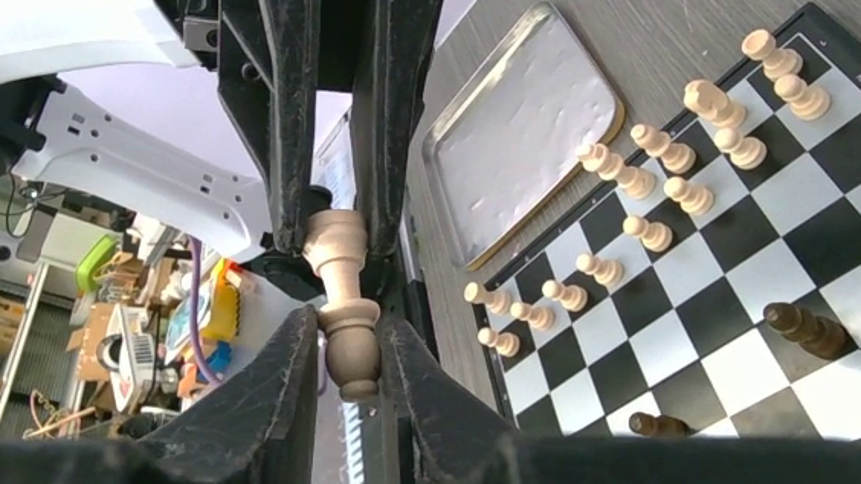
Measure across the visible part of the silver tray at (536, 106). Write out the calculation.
Physical size ~ 18.8 cm
Opposite edges: (435, 205), (589, 55)
Apparent size = sqrt((589 - 435)**2 + (205 - 55)**2) = 215 px
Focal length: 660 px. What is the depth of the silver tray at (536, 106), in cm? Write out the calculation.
Depth = focal length * physical size / apparent size = 660 * 18.8 / 215 = 57.7 cm
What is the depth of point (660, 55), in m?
0.446
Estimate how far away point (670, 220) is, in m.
0.374
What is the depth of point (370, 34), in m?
0.164
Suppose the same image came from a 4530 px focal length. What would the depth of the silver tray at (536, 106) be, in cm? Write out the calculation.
Depth = focal length * physical size / apparent size = 4530 * 18.8 / 215 = 396.1 cm
